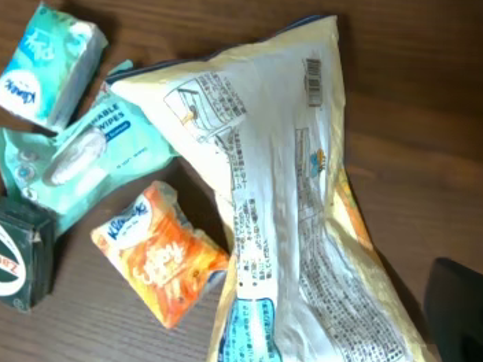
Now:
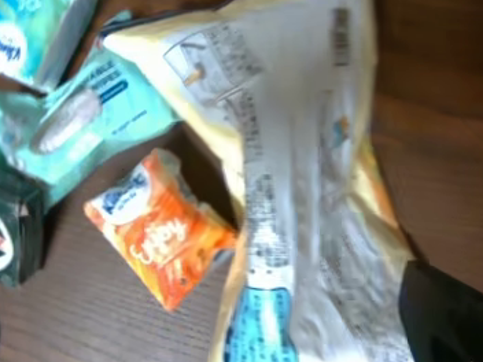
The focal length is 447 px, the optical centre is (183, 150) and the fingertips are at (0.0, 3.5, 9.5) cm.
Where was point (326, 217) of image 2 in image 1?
[305, 238]
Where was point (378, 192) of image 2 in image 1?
[353, 218]
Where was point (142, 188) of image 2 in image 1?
[143, 216]
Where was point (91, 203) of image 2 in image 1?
[97, 230]
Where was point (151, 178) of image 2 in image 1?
[151, 207]
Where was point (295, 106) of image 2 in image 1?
[275, 141]
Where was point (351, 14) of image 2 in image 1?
[322, 63]
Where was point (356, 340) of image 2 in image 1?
[334, 347]
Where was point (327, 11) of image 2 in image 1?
[301, 61]
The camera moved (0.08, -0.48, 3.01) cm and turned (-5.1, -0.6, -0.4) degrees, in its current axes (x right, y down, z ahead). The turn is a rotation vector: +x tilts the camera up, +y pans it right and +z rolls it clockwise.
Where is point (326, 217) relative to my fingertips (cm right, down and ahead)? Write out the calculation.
Match in image 1: (305, 238)
Lens distortion: small
With the camera's turn undone = (305, 238) rotated by (5.1, 0.6, 0.4) degrees = (308, 198)
Parallax in y = 198 - 217 = -19 px
Pixels from centre = 198 - 150 = 48 px
Depth = (focal length · move down - pixels from centre · move ahead) / parallax = (447 · (-0.48) - 48 · 3.01) / (-19) = (-214.56 - 144.48) / (-19) = -359.04 / (-19) = 18.9 cm
Right of the camera = (x - centre x) · depth / focal length = (326 - 183) · 18.9 / 447 = 6.0 cm
Down from the camera = (y - centre y) · depth / focal length = (217 - 150) · 18.9 / 447 = 2.8 cm
Offset = (right, down, depth) - fingertips = (6.0, 2.8, 18.9) - (0.0, 3.5, 9.5) = (6.0, -0.7, 9.4) cm
Would the fingertips close on that exact spot? no
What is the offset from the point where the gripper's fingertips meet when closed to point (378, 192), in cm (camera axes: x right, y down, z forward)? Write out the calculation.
Match in image 1: (353, 218)
Lens distortion: small
With the camera's turn undone = (353, 218) rotated by (5.1, 0.6, 0.4) degrees = (356, 179)
Parallax in x = 356 - 378 = -22 px
Pixels from centre = 356 - 183 = 173 px
Depth = (focal length · move right - pixels from centre · move ahead) / parallax = (447 · 0.08 - 173 · 3.01) / (-22) = (35.76 - 520.73) / (-22) = -484.97 / (-22) = 22.0 cm
Right of the camera = (x - centre x) · depth / focal length = (378 - 183) · 22.0 / 447 = 9.6 cm
Down from the camera = (y - centre y) · depth / focal length = (192 - 150) · 22.0 / 447 = 2.1 cm
Offset = (right, down, depth) - fingertips = (9.6, 2.1, 22.0) - (0.0, 3.5, 9.5) = (9.6, -1.4, 12.5) cm
Would the fingertips close on that exact spot? no
